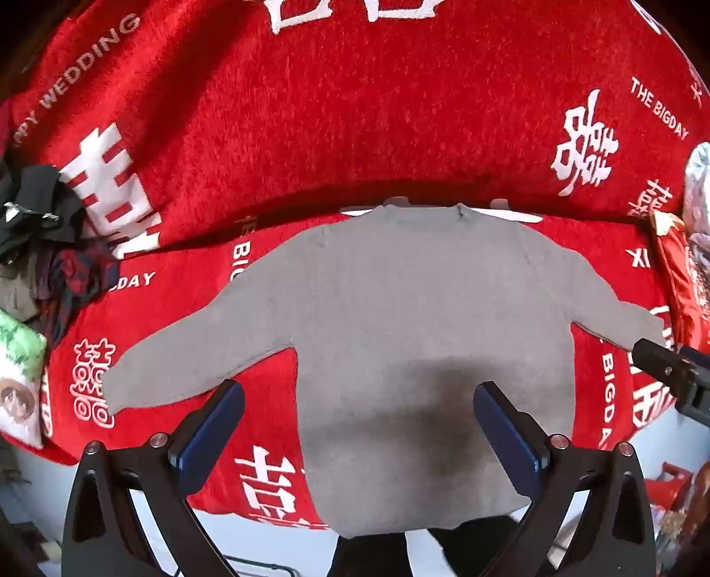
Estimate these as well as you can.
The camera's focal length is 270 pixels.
camera distance: point (501,183) less than point (245,236)? (yes/no)
Answer:
Yes
camera distance: point (487,488) less than point (185,303)? (yes/no)
Answer:
Yes
camera distance: point (499,443) less than point (404,399)? (yes/no)
Answer:
Yes
